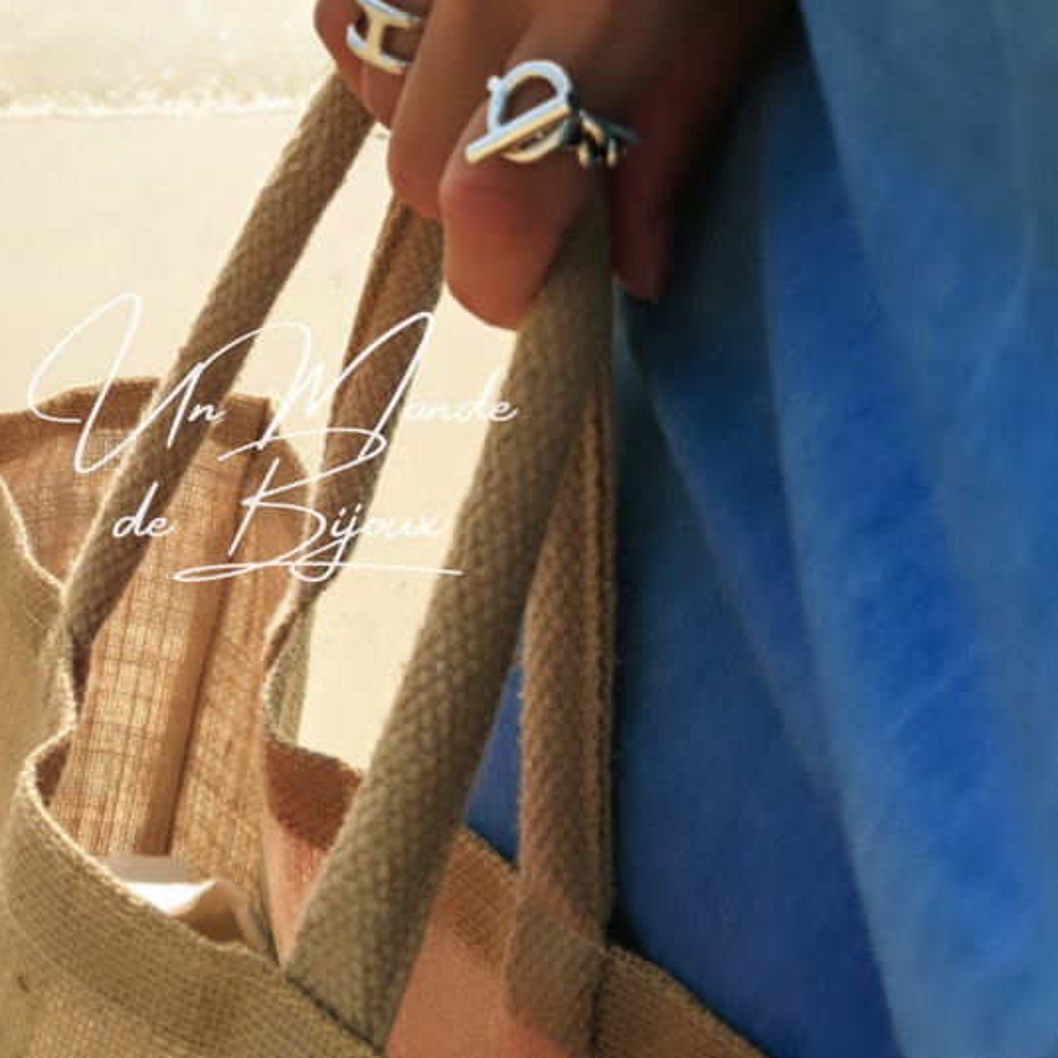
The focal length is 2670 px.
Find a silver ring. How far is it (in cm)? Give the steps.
Pixel: (546, 121)
Opposite edges: (487, 107), (635, 141)
Size in the image = √((635 − 487)² + (141 − 107)²) = 152 px
True size ≈ 2.4 cm
Distance from the camera = focal length × true size ÷ size in the image = 2670 × 2.4 ÷ 152 = 42.2 cm
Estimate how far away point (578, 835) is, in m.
0.471
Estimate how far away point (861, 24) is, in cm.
35.0
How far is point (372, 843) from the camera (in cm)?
42.1
